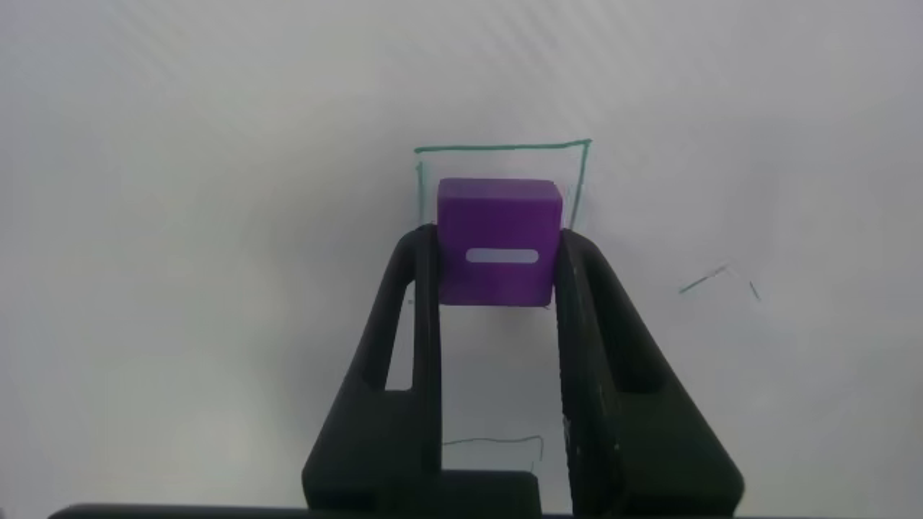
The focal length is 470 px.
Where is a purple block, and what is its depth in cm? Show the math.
Location: (498, 228)
Edge pixels: (499, 179), (499, 304)
Size in the image = 304 - 179 = 125 px
Actual size ~ 3.2 cm
Depth = focal length * actual size / size in the image = 470 * 3.2 / 125 = 12.0 cm
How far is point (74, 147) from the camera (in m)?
0.122
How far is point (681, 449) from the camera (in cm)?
6.8
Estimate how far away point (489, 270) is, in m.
0.117
